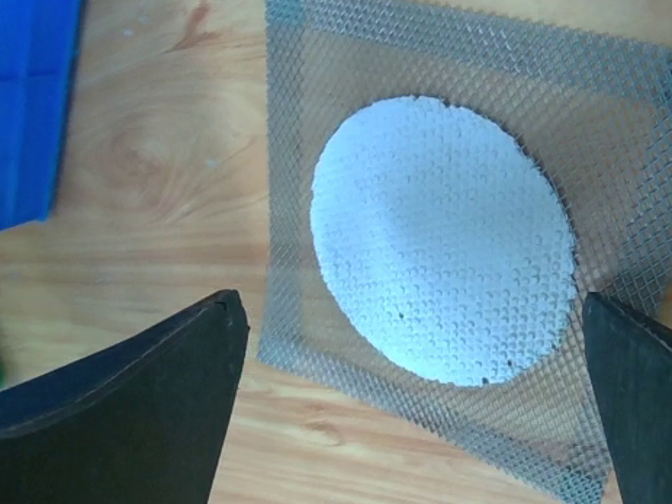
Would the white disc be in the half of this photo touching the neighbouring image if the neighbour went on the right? Yes.
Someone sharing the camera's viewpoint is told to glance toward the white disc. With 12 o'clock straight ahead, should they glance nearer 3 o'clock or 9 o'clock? 3 o'clock.
